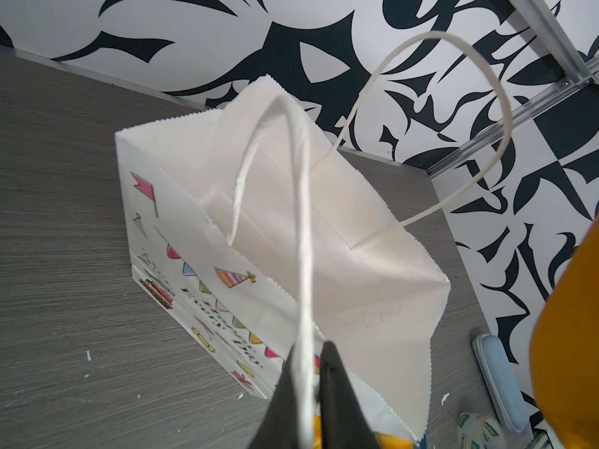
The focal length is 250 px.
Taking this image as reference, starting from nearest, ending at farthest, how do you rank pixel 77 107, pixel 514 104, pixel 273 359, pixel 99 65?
pixel 273 359, pixel 77 107, pixel 99 65, pixel 514 104

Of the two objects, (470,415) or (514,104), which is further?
(514,104)

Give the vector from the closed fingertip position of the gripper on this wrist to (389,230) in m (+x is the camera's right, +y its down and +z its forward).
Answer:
(0.081, -0.043, 0.132)

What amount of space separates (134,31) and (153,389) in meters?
0.469

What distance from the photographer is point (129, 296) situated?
0.323 meters

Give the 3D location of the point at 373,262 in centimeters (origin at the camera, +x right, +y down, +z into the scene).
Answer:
(7.4, 3.5, 25.0)

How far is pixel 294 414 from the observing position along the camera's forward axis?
64mm

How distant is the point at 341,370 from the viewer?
0.078 m

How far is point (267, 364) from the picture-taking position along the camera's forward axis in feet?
0.603

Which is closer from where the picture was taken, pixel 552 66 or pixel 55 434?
pixel 55 434

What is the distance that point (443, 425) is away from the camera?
49.0 centimetres

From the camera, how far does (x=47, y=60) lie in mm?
401

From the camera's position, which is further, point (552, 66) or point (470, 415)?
point (552, 66)

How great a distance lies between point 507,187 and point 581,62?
297 mm

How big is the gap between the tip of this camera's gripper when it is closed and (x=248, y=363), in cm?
14.0

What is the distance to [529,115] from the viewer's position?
647 millimetres

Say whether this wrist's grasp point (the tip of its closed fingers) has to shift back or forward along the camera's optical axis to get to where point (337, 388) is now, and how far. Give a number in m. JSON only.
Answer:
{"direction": "back", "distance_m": 0.024}

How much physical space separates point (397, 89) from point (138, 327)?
0.621 meters

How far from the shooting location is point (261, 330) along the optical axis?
0.153 m

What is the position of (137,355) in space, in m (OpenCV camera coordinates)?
(-0.188, 0.143, 0.307)

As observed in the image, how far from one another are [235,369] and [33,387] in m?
0.192

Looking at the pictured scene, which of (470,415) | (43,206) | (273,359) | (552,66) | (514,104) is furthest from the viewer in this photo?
(514,104)

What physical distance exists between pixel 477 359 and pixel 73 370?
76.5 cm

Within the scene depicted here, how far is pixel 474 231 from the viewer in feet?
2.518

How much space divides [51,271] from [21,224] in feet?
0.203

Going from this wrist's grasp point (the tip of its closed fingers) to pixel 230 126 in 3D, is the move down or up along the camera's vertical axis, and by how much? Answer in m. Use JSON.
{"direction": "up", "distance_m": 0.118}

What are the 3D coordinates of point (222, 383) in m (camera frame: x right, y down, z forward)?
(-0.099, 0.193, 0.338)
